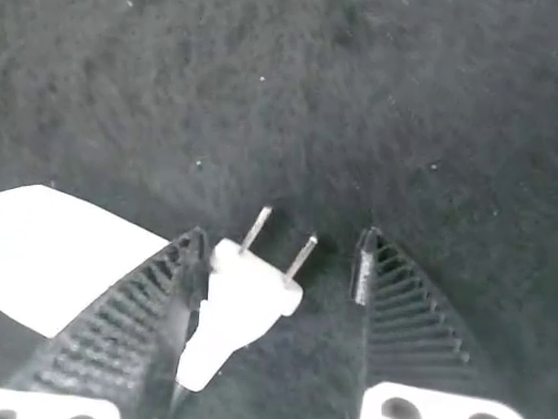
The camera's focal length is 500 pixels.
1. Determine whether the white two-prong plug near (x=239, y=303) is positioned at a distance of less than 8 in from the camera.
Yes
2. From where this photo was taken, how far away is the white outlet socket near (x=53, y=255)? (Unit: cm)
13.2 cm
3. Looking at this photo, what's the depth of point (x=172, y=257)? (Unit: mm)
115 mm
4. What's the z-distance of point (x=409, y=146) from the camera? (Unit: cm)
11.7 cm
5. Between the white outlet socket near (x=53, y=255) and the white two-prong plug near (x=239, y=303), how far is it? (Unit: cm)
5.2 cm
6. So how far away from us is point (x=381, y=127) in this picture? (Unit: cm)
11.7 cm
